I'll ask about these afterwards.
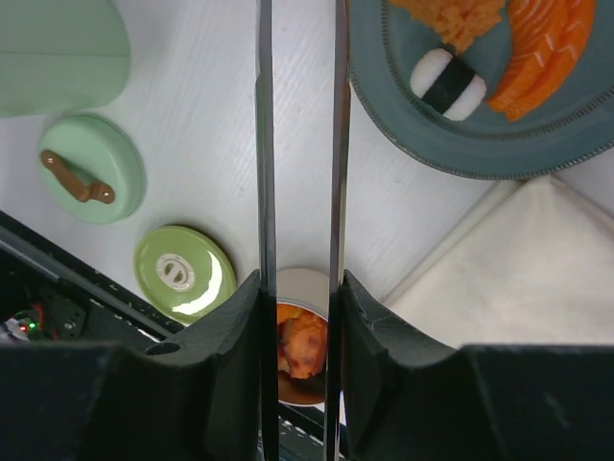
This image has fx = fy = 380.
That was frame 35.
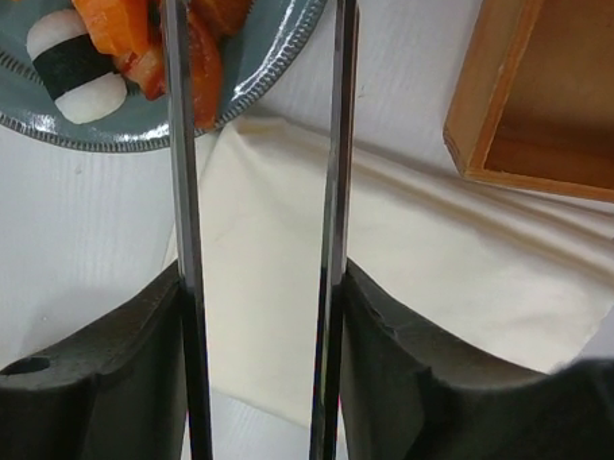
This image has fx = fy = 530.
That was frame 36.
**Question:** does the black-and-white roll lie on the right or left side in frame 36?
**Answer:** Left

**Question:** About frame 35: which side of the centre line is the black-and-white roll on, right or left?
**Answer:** Right

